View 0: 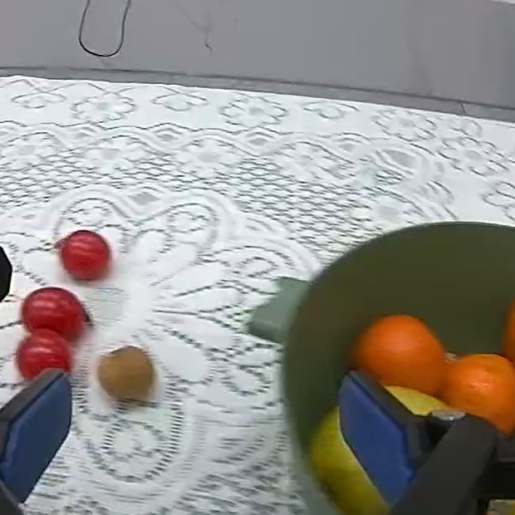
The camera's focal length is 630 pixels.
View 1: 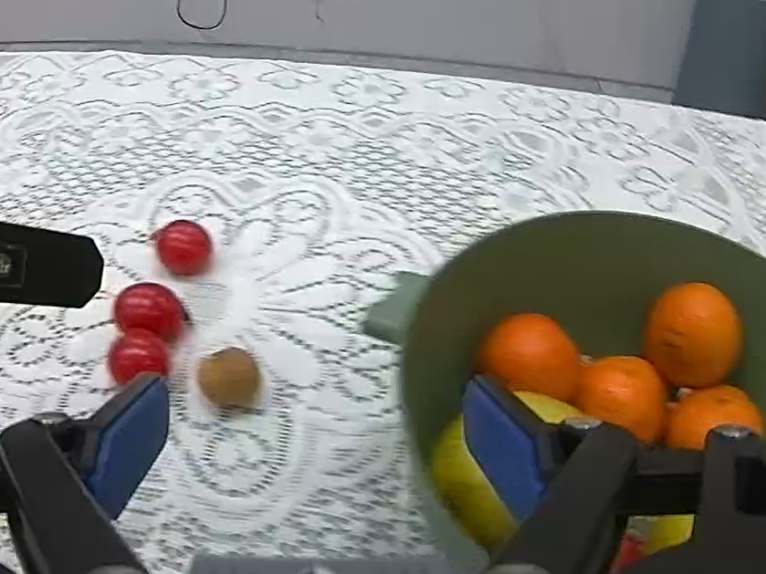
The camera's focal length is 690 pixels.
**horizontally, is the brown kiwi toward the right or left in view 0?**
Left

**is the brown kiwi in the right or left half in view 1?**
Left

